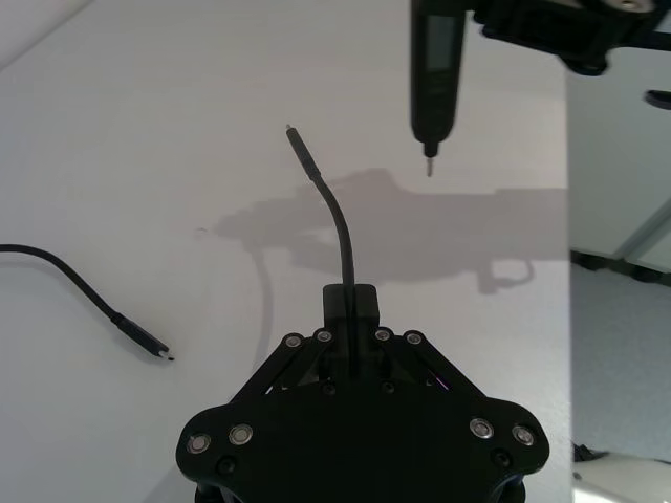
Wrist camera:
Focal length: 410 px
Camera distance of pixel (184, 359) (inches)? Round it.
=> 8 inches.
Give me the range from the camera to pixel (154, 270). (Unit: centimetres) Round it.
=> 24 centimetres.
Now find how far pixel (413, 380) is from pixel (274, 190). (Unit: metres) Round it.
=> 0.19 metres.
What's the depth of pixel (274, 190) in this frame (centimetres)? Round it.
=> 29 centimetres.
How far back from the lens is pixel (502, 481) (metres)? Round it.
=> 0.09 metres.
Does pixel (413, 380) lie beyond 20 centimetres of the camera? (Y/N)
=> N.
